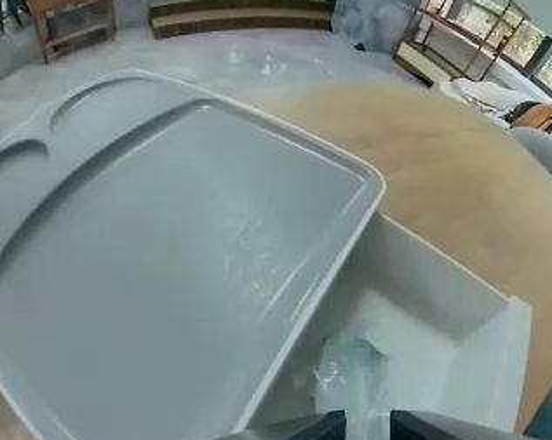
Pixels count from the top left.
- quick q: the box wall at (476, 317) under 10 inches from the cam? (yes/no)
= Yes.
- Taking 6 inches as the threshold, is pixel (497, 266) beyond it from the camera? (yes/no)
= Yes.
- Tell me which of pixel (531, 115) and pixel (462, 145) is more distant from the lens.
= pixel (531, 115)
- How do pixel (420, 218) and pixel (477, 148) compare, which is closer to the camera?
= pixel (420, 218)
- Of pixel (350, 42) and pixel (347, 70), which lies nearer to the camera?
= pixel (347, 70)
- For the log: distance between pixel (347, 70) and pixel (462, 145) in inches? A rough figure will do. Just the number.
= 63
